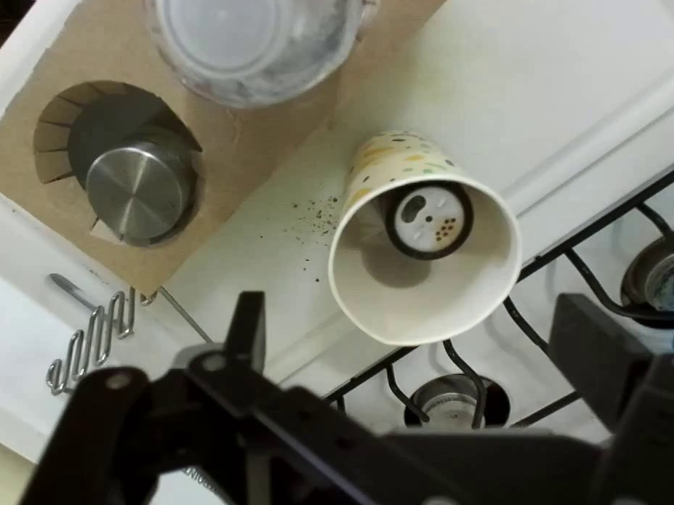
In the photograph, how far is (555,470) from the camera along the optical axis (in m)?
0.089

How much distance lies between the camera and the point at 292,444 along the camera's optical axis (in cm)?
8.4

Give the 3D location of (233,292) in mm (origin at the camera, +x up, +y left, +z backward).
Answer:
(-28, 73, -375)

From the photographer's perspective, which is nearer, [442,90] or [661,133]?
[442,90]

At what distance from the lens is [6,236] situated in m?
0.350

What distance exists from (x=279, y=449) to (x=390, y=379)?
39.4cm

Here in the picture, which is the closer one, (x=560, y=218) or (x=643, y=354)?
(x=643, y=354)

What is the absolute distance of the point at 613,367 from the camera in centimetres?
13.2

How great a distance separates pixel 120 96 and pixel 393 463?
224 millimetres

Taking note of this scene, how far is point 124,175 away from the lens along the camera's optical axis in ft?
0.773

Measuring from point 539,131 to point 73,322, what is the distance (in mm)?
344

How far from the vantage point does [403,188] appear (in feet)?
0.754

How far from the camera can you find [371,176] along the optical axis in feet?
0.819

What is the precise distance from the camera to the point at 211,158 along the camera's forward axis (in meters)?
0.246

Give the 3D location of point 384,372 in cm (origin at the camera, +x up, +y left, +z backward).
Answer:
(-10.5, -4.1, -46.9)

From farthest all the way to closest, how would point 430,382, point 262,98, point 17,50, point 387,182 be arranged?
1. point 430,382
2. point 17,50
3. point 387,182
4. point 262,98

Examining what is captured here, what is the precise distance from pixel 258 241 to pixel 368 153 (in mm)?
106

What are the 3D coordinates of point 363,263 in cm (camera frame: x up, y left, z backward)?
(-0.6, -1.4, -29.5)

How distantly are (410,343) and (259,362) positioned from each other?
13.8 centimetres

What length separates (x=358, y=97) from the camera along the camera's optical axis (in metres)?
0.311

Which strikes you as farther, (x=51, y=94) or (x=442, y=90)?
(x=442, y=90)

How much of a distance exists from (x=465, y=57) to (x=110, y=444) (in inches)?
11.05

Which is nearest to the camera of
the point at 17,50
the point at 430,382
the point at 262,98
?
the point at 262,98
